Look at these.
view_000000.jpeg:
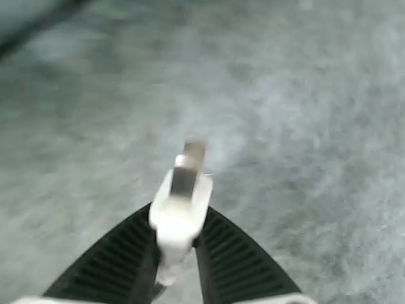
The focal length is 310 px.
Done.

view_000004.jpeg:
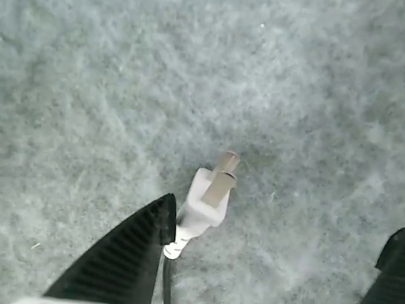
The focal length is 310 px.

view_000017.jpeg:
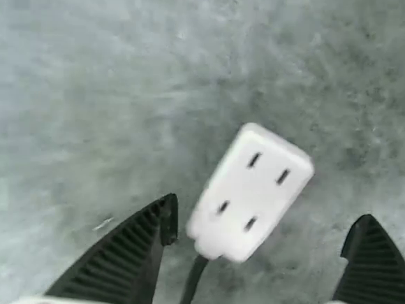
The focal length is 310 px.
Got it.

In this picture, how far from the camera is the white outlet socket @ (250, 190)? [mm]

121

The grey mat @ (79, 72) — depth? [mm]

135

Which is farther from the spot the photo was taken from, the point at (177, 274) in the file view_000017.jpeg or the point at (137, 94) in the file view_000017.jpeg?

point at (177, 274) in the file view_000017.jpeg

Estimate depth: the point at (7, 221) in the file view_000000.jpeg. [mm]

167

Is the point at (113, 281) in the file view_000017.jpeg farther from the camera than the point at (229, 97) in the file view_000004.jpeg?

No.

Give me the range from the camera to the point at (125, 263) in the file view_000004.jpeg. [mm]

93

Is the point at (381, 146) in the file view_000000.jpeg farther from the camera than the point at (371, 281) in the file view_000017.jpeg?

Yes.

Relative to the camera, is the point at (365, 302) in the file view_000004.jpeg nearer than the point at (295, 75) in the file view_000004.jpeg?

Yes.

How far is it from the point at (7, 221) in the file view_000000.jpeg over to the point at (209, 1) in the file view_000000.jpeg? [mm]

149

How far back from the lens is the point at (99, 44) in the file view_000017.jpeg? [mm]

129

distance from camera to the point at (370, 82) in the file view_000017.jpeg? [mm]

119

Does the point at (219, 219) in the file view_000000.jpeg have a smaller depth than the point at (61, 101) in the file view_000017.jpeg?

Yes.

